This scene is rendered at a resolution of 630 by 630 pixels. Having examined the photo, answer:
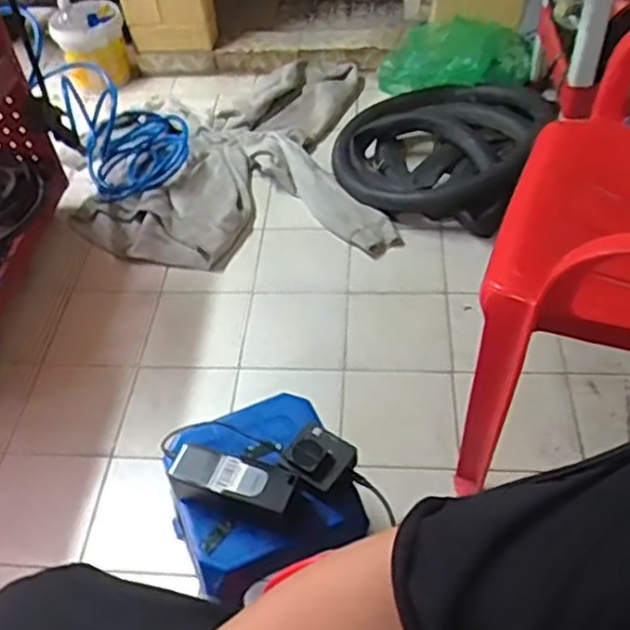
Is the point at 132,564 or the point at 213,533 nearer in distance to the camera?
the point at 213,533

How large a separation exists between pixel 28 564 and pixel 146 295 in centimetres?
60.6

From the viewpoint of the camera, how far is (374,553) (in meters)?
0.413

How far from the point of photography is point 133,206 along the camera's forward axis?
1.702 meters

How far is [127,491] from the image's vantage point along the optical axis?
1.208 metres

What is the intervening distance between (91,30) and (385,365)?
1.444m

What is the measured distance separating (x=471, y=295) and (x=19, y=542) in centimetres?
97.3

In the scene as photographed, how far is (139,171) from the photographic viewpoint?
178.0cm

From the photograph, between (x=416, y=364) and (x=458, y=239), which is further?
(x=458, y=239)

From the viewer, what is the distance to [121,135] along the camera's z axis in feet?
6.285

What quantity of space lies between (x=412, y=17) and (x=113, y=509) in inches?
73.04

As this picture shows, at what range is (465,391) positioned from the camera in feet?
4.314

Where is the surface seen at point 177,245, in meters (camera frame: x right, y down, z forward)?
(-0.318, -0.160, 1.605)

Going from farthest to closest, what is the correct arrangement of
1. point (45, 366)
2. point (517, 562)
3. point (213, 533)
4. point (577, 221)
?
point (45, 366) → point (577, 221) → point (213, 533) → point (517, 562)

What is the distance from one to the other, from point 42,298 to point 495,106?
4.074ft

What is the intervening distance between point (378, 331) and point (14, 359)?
745 mm

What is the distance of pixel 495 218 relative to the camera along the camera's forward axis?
1579 millimetres

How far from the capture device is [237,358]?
1375 millimetres

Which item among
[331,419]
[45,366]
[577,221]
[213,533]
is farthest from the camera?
[45,366]

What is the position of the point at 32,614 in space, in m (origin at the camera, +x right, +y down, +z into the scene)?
(-0.226, 0.240, 0.554)

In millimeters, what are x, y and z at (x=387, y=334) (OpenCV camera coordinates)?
(147, 39, 1434)

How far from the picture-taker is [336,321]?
4.749 ft

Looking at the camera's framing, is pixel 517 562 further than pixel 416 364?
No
